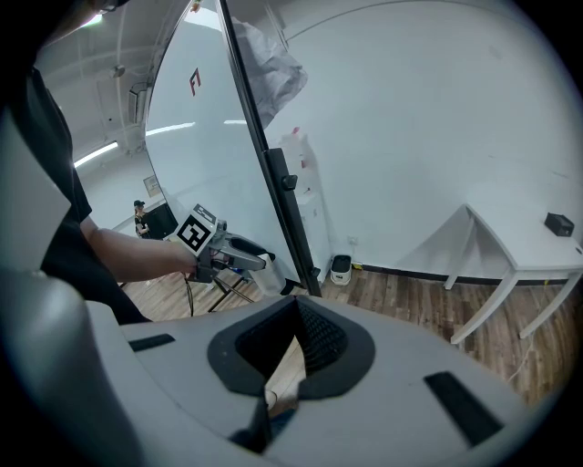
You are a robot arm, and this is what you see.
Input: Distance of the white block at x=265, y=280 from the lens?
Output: 32.5 cm
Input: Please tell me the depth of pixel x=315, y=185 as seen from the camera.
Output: 111.1 cm
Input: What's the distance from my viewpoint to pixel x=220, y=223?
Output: 28.3 cm
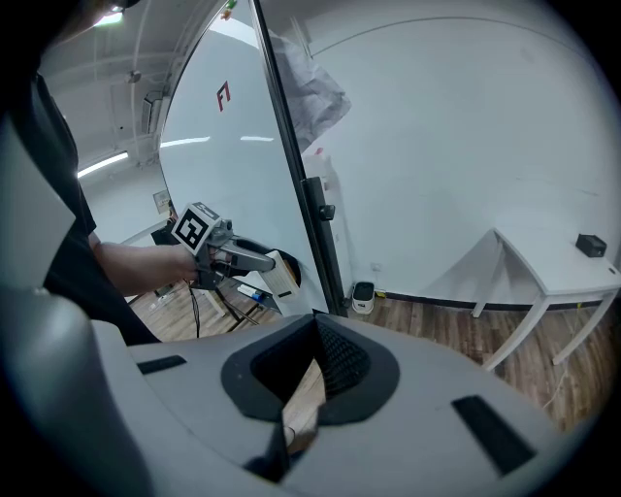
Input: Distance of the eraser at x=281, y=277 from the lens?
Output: 28.5 cm
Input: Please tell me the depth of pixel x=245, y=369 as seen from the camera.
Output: 4.7 cm
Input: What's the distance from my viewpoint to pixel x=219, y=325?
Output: 144.2 cm
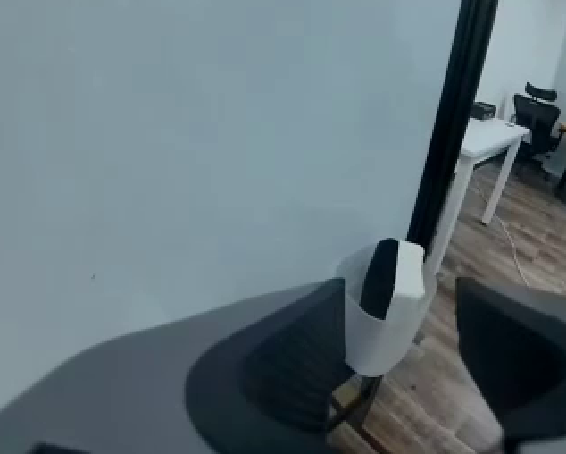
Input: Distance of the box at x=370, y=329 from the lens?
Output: 19.3 cm
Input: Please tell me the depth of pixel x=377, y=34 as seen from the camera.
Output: 11.4 cm
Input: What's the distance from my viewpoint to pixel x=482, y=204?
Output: 179.2 cm
